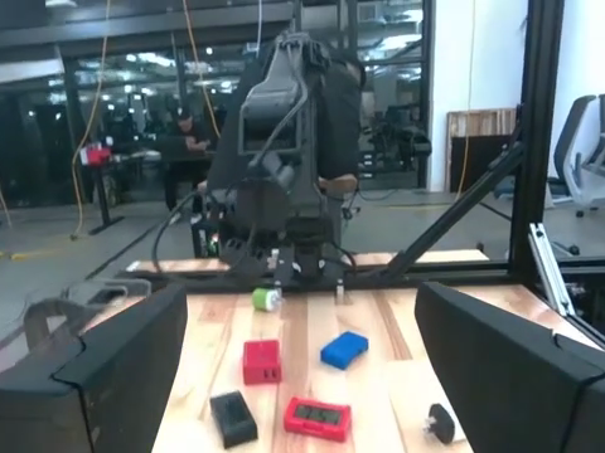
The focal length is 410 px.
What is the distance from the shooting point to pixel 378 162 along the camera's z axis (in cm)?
221.3

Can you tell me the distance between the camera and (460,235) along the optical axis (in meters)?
3.434

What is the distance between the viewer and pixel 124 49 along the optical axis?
435.8 centimetres

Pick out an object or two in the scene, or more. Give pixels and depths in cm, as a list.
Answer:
- blocks (261, 360): 48.8 cm

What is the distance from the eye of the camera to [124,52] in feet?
14.314

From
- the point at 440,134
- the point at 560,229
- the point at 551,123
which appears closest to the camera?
the point at 551,123

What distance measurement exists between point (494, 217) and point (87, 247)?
388.9cm

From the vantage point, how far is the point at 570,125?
120.65 inches

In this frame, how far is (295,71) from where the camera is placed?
0.551m

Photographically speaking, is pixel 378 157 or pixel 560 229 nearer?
pixel 378 157

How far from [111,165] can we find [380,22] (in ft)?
11.109

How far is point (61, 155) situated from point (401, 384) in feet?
16.836

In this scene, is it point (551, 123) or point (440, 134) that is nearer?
point (551, 123)

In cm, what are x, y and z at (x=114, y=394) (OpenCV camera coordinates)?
(-3.1, 2.8, 6.4)

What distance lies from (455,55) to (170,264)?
474.1 centimetres

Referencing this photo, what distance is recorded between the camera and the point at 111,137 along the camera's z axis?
177.20 inches

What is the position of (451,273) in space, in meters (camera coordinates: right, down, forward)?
(0.266, 0.085, 0.753)

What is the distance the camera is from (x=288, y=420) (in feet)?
1.345
